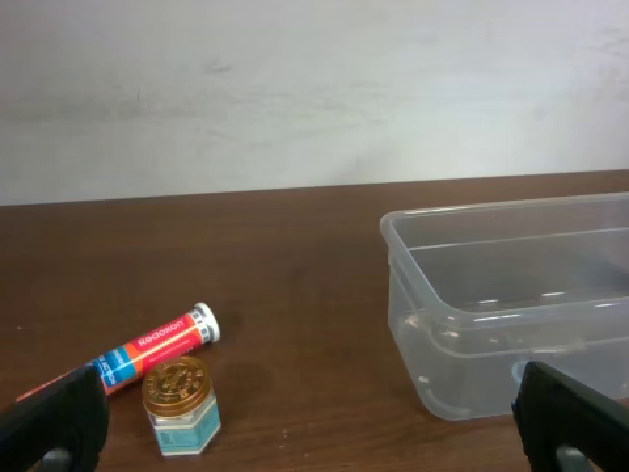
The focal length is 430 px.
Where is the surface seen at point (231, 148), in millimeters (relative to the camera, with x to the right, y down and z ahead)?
(-115, -120, 590)

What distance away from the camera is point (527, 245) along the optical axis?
35.8 centimetres

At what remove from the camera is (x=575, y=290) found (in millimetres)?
390

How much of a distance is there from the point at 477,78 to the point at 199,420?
0.55 m

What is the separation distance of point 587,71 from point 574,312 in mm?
514

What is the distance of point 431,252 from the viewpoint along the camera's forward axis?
348 millimetres

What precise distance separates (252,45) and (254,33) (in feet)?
0.05

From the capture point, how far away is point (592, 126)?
632 millimetres

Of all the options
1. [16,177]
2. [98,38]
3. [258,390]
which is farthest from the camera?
[16,177]

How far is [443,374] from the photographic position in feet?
0.83

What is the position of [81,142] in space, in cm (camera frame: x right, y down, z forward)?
(-30.9, -12.4, 56.3)

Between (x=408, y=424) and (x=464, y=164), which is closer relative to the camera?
(x=408, y=424)

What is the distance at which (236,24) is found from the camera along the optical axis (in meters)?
0.52

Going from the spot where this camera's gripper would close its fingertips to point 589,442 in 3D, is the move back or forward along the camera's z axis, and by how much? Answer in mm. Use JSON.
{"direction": "back", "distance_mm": 24}

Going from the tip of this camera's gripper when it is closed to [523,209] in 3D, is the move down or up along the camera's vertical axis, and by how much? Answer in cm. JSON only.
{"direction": "up", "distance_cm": 5.6}

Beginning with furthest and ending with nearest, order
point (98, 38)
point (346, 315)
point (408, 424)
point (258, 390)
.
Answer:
point (98, 38) → point (346, 315) → point (258, 390) → point (408, 424)

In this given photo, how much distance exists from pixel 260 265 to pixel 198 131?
0.763 feet

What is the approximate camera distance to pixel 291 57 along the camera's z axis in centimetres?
54.2

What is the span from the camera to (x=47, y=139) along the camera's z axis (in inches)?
21.92

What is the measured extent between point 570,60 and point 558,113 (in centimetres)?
7.2

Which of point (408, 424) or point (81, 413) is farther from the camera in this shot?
point (408, 424)

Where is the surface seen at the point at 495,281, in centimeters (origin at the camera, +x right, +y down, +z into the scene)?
(16.0, 4.0, 37.3)

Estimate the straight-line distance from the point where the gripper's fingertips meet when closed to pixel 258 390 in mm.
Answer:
231

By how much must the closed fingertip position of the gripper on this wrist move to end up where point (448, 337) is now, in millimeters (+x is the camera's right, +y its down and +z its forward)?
(74, 21, 135)

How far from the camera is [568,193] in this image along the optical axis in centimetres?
59.0

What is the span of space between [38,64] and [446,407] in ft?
1.90
